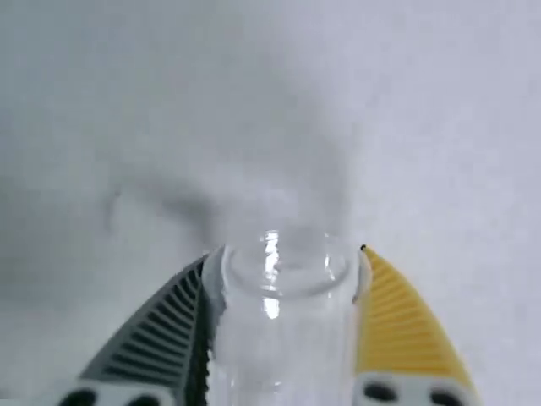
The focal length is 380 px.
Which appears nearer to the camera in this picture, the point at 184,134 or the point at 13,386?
the point at 184,134

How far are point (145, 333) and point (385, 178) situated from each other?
0.267 feet

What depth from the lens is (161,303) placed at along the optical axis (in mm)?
98

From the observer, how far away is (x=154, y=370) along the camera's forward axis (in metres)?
0.079

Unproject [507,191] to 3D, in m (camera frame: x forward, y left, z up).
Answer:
(0.122, -0.075, 0.004)

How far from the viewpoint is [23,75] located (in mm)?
106

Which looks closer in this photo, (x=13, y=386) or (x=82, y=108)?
(x=82, y=108)

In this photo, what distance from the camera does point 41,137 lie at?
11.3 cm

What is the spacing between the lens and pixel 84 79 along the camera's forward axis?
10.7 centimetres

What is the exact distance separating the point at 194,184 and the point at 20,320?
3.40 inches

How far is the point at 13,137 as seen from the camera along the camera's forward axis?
0.112 meters

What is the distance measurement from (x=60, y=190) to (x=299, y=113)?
0.255ft

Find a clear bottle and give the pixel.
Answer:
[282,304]

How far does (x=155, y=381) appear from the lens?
7.8 cm

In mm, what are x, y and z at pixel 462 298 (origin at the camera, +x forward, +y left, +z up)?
(140, -69, -34)

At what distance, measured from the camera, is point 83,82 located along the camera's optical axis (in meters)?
0.107

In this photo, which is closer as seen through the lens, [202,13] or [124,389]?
[124,389]

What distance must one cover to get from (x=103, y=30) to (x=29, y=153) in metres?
0.043
